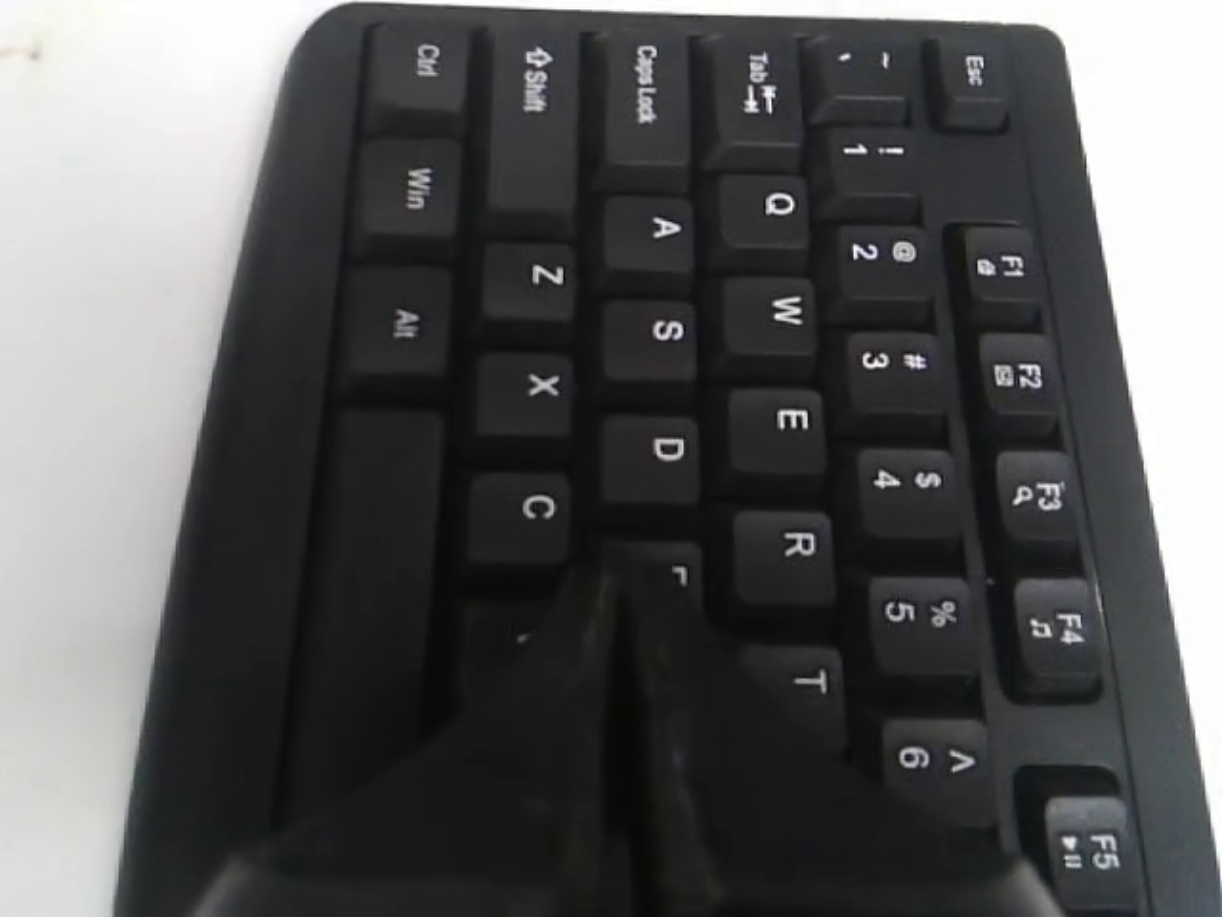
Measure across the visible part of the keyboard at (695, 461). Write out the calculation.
Actual size ≈ 14.4 cm
Edge pixels: (197, 461), (1140, 461)
Size in pixels = 1140 − 197 = 943 px
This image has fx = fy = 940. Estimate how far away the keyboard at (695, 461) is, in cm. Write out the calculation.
Distance = focal length × actual size ÷ size in pixels = 940 × 14.4 ÷ 943 = 14.4 cm
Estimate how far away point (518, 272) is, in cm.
14.9
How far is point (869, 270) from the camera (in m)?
0.153
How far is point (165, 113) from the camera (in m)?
0.175
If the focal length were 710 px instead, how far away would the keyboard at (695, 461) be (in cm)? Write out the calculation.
Distance = focal length × actual size ÷ size in pixels = 710 × 14.4 ÷ 943 = 10.8 cm
